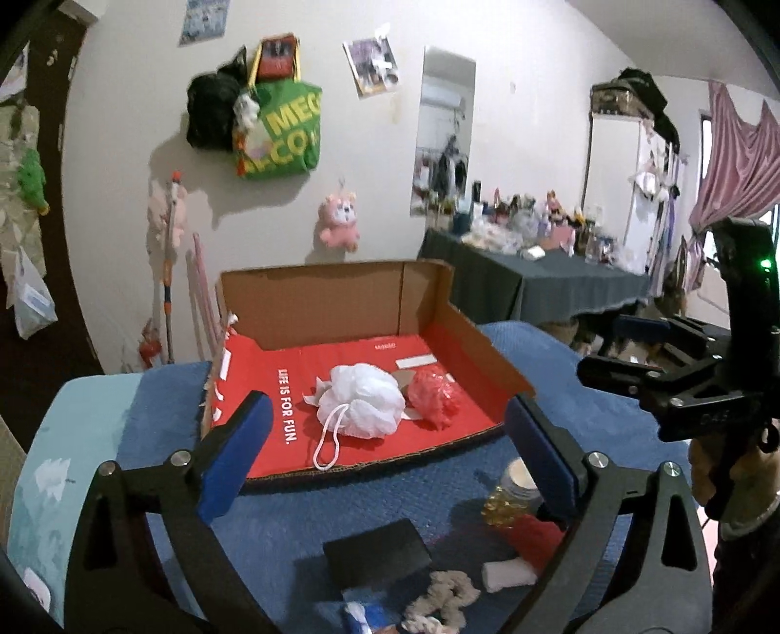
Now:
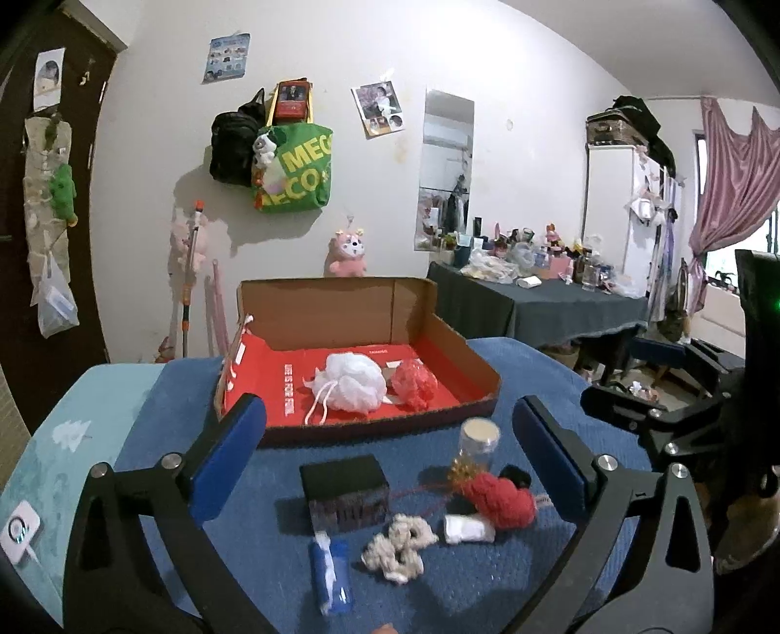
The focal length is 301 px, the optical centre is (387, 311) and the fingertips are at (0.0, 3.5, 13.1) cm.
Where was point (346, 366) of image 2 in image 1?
[358, 387]
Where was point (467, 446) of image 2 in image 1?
[506, 485]
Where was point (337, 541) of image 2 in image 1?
[371, 606]
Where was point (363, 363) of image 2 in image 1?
[377, 380]
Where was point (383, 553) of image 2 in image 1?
[426, 619]
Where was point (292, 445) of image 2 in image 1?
[300, 487]
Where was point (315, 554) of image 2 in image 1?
[350, 625]
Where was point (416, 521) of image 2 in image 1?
[455, 575]
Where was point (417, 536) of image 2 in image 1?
[459, 594]
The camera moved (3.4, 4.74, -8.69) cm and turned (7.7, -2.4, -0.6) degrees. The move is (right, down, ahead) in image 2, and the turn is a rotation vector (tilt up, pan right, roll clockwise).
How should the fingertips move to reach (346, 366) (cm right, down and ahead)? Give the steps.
Match in image 1: (358, 387)
Lens distortion: small
Corrected for the turn = (358, 387) rotated by (-7.7, 2.4, 0.6) degrees = (369, 431)
Parallax in y = 431 − 366 = 65 px
Pixels from centre = 431 − 311 = 120 px
Depth = (focal length × move down − pixels from centre × move ahead) / parallax = (301 × 4.74 − 120 × (-8.69)) / 65 = (1426.74 − (-1042.8)) / 65 = 2469.54 / 65 = 38.0 cm
Right of the camera ≈ -5.2 cm
Down from the camera ≈ 7.1 cm
From the fingertips = (right, down, depth) − fingertips = (-5.2, 7.1, 38.0) − (0.0, 3.5, 13.1) = (-5.2, 3.6, 24.9) cm
Would the fingertips close on that exact spot? no
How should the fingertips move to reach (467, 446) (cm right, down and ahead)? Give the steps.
Match in image 1: (506, 485)
Lens distortion: too large to triangulate
Depth by eye ≈ 25.8 cm
Right of the camera ≈ 7.6 cm
Down from the camera ≈ 12.8 cm
From the fingertips = (right, down, depth) − fingertips = (7.6, 12.8, 25.8) − (0.0, 3.5, 13.1) = (7.6, 9.3, 12.7) cm
Would the fingertips close on that exact spot? no
